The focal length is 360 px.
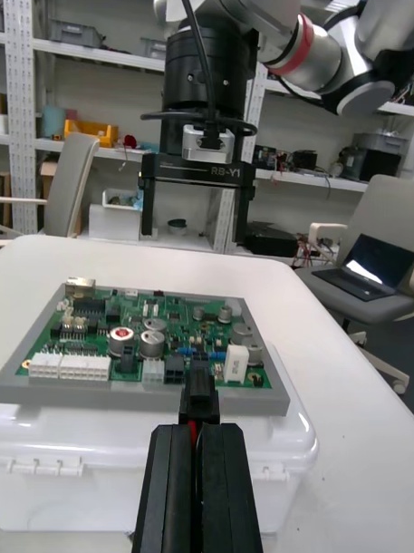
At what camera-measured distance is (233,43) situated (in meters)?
0.323

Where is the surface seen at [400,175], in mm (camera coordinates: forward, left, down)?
(2680, -1474, -770)

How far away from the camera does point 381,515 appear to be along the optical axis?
334mm

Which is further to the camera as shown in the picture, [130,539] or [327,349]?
[327,349]

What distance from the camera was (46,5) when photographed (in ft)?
7.725

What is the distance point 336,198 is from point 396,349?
55.91 inches

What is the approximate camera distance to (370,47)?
16.20 inches

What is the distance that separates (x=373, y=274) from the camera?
5.515 ft

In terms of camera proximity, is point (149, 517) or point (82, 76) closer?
point (149, 517)

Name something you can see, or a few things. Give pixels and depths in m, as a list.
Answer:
- board [147, 340]: 0.260 m
- small black plug [197, 405]: 0.118 m

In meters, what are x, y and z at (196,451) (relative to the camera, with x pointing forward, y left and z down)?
(0.101, 0.003, 0.050)

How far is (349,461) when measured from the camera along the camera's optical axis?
389 millimetres

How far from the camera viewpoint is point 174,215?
2877 millimetres

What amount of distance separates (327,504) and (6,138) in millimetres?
2574

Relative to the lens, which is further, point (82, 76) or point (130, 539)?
point (82, 76)

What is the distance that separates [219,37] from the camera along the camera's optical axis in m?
0.316

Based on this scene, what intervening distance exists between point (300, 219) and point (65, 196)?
2.242 metres

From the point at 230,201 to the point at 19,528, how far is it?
246.9 cm
